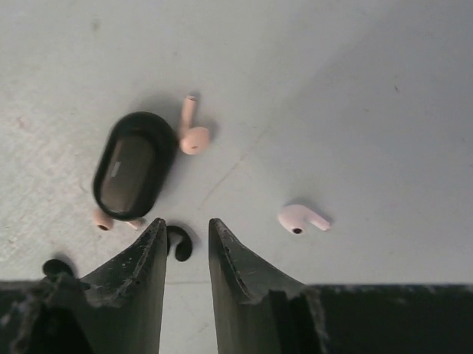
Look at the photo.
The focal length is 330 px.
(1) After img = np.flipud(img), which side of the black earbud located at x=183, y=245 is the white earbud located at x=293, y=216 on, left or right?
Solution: Right
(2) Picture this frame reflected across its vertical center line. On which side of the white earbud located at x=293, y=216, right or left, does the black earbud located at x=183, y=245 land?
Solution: Right
